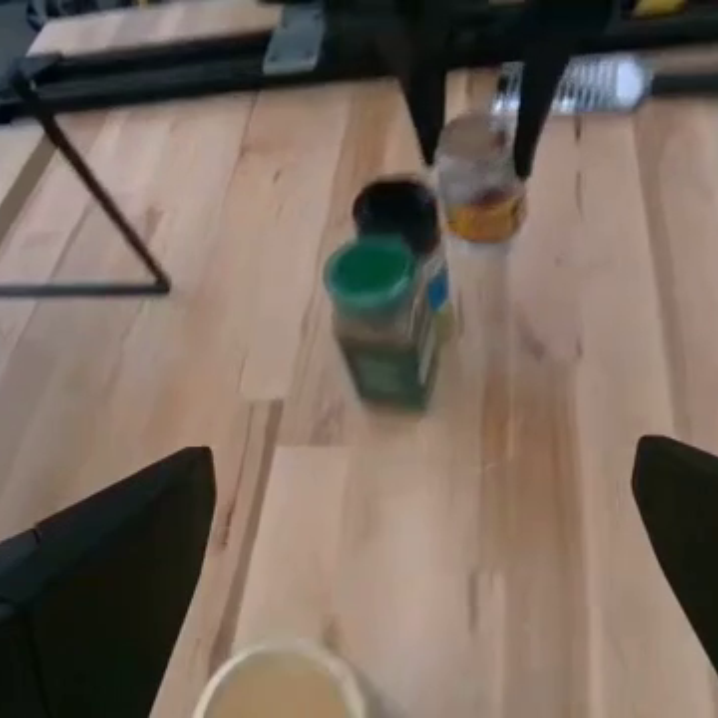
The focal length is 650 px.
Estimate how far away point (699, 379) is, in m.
0.355
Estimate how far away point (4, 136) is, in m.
0.355
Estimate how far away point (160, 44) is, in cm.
64.1
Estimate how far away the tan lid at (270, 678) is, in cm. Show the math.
Physical span ≈ 5.0 cm
Opposite edges: (210, 678), (358, 678)
Span in pixels = 358 − 210 = 148 px
Depth = focal length × physical span ÷ span in pixels = 650 × 5.0 ÷ 148 = 22.0 cm
